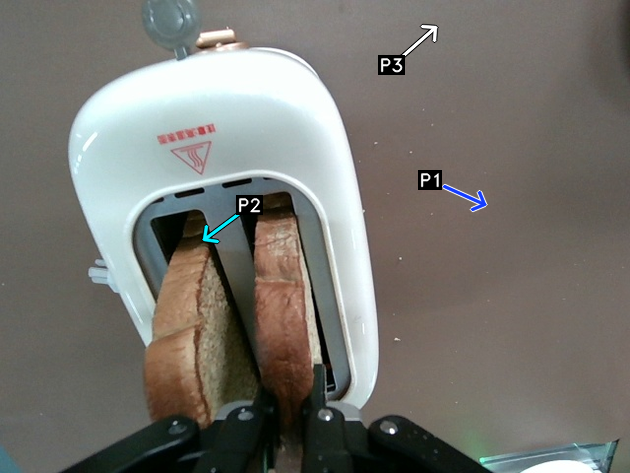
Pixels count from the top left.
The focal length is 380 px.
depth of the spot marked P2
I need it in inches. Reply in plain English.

Seen from the camera, the spot marked P2 lies at a depth of 7.5 inches.

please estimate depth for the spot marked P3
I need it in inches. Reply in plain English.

The spot marked P3 is at a depth of 11.5 inches.

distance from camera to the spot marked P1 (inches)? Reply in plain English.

As far as I can tell, the spot marked P1 is 14.1 inches from the camera.

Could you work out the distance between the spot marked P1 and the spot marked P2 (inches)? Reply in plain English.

The distance of the spot marked P1 from the spot marked P2 is about 10.8 inches.

